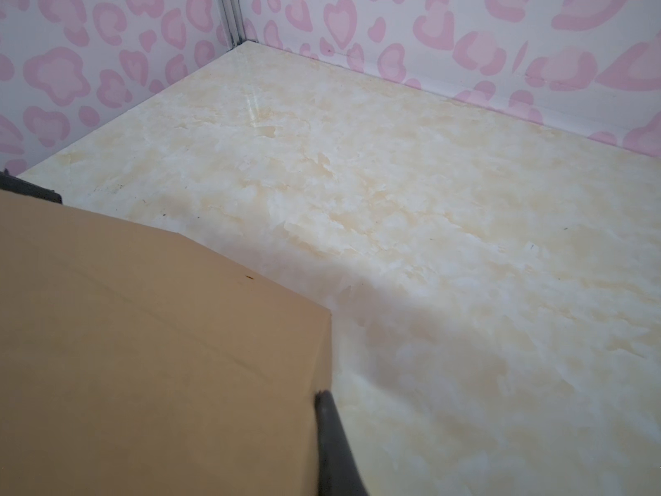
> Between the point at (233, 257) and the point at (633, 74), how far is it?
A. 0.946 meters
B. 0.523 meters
B. 0.523 meters
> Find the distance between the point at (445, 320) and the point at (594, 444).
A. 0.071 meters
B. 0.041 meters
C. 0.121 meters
C. 0.121 meters
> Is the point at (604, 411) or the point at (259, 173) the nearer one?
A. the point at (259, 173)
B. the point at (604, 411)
B. the point at (604, 411)
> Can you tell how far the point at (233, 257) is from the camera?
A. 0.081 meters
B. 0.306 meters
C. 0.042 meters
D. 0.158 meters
B. 0.306 meters
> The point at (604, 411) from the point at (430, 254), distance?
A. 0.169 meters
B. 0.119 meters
A. 0.169 meters
